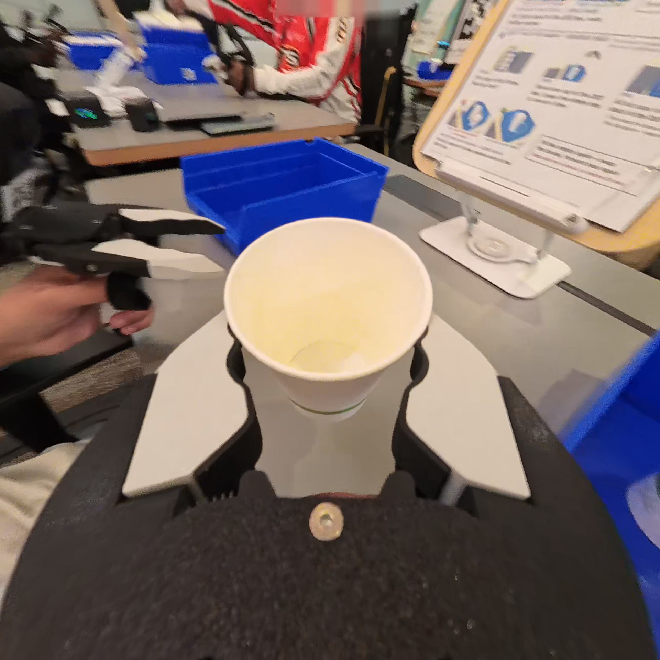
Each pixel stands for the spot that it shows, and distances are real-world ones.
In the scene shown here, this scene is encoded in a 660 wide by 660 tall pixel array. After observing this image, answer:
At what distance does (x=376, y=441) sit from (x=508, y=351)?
0.217 meters

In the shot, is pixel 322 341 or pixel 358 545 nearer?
pixel 358 545

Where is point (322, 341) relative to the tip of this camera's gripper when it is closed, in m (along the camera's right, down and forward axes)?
(-0.004, 0.018, 0.042)

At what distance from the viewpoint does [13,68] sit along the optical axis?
1.374 metres

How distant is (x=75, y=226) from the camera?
220mm

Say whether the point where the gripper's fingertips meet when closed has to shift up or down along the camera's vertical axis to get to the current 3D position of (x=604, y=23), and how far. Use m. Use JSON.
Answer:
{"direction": "up", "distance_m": 0.327}

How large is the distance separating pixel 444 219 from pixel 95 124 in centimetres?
90.1

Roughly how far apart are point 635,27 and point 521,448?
0.492 metres

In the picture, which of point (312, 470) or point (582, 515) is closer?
point (582, 515)

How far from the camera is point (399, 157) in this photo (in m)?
2.632

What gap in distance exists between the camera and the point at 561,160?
0.328 m

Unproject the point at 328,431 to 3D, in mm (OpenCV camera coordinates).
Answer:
(-1, 98, 268)

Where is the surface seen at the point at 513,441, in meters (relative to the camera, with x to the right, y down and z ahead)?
(0.045, 0.027, 0.068)

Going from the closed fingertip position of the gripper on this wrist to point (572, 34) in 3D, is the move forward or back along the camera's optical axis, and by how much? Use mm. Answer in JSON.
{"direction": "forward", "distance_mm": 178}

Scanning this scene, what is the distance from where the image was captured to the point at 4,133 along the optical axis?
170mm

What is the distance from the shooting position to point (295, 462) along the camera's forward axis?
247 millimetres

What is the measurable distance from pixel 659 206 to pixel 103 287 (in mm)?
535

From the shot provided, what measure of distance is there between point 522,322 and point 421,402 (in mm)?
396

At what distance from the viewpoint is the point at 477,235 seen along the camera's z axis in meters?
0.527

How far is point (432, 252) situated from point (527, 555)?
19.81 inches

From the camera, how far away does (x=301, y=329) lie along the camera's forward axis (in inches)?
6.79

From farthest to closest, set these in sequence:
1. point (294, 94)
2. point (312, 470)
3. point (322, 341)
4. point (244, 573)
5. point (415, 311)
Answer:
point (294, 94) > point (312, 470) > point (322, 341) > point (415, 311) > point (244, 573)

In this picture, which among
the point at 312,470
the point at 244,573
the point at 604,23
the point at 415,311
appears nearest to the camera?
the point at 244,573

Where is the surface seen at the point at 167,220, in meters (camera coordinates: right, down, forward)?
(-0.160, -0.107, 0.272)

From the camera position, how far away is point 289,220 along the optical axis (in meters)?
0.411

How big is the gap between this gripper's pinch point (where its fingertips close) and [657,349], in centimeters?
36.2

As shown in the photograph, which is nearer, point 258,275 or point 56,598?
point 56,598
